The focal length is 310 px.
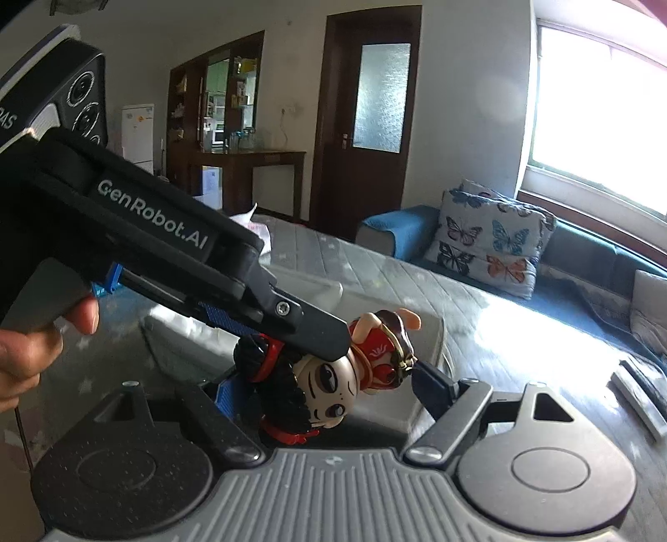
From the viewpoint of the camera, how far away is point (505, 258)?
1.394 m

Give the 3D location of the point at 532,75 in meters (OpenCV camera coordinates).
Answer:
(1.301, -1.395, 1.342)

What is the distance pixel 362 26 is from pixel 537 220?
211.1 centimetres

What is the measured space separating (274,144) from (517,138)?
2110 millimetres

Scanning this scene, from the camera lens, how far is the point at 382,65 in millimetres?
2065

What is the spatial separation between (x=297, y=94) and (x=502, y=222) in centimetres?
205.4

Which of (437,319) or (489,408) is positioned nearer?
(489,408)

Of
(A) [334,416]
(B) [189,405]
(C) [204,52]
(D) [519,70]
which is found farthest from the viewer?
(C) [204,52]

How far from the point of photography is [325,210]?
2.704m

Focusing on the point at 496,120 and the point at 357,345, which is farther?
the point at 496,120

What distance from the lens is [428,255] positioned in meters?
1.594

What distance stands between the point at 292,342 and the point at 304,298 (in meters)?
0.287

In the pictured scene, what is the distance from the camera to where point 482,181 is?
172.9 centimetres

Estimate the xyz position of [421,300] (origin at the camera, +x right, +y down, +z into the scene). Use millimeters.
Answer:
(152, 20, 520)

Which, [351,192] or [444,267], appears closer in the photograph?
[444,267]

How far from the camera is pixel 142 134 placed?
324.3 cm

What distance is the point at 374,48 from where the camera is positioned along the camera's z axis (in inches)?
79.82

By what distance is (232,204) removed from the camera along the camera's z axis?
10.131 ft

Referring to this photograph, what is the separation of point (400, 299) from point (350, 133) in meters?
2.382

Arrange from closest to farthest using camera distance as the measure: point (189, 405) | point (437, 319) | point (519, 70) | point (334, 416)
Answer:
point (189, 405)
point (334, 416)
point (437, 319)
point (519, 70)

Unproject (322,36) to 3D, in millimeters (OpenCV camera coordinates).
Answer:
(-96, -2148, 1988)

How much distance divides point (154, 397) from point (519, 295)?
1.562 meters

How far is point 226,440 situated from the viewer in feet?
0.199
